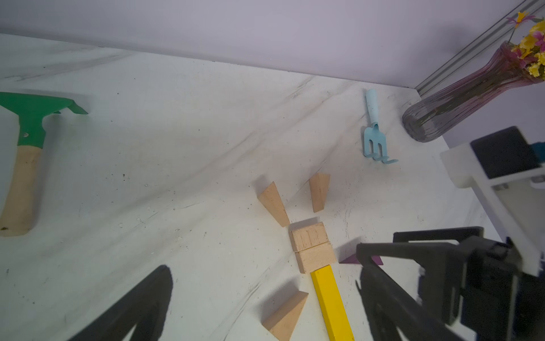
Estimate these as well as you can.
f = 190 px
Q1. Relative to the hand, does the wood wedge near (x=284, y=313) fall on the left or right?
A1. Looks like right.

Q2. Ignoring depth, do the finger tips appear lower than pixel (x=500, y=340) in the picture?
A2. No.

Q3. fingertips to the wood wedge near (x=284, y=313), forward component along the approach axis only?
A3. That'd be 7.4 centimeters.

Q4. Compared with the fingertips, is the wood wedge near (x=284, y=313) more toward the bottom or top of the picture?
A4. The wood wedge near (x=284, y=313) is closer to the bottom edge than the fingertips.

